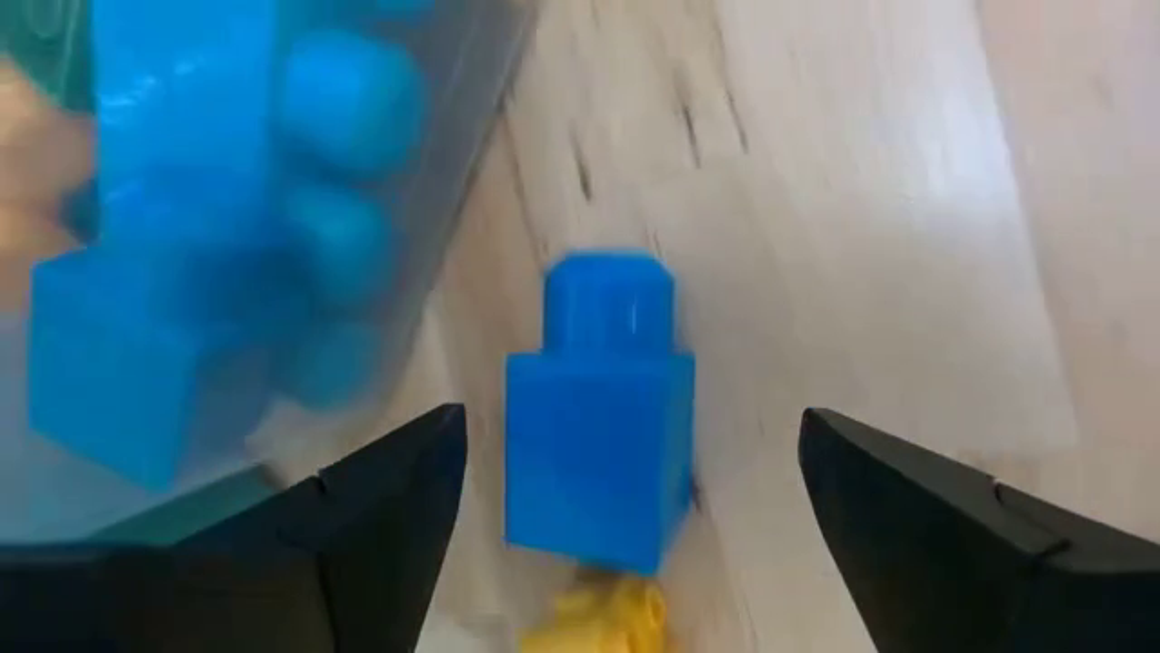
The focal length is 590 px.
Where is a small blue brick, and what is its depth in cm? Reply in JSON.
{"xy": [599, 392], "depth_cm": 11.1}
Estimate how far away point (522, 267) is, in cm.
14.8
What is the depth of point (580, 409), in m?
0.112
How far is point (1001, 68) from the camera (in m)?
0.107
